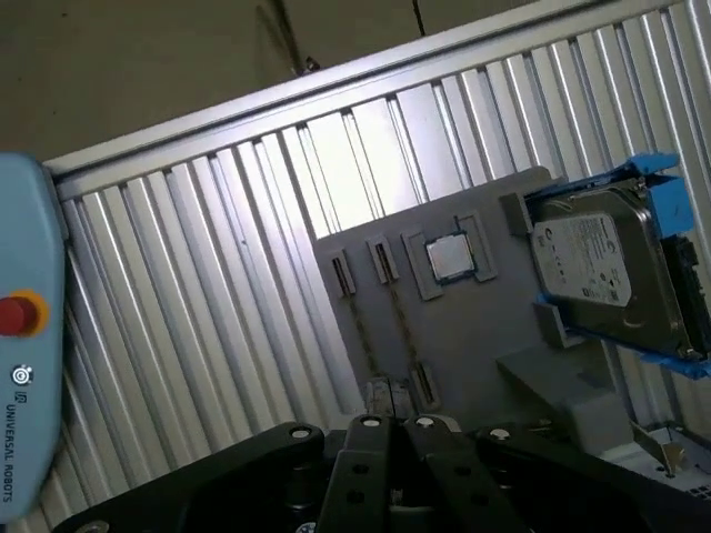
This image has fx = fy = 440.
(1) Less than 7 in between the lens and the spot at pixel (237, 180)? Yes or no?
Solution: no
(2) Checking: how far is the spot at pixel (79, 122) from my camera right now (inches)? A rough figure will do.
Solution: Roughly 45 in from the viewpoint.
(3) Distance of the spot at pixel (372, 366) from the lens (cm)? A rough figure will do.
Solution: Approximately 37 cm.
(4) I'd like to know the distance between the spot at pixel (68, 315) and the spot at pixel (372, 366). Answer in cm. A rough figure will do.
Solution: About 27 cm, straight-line.
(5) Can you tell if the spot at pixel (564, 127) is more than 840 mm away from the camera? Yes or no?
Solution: no
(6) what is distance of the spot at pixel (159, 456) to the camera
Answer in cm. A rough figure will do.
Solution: Looks like 38 cm.
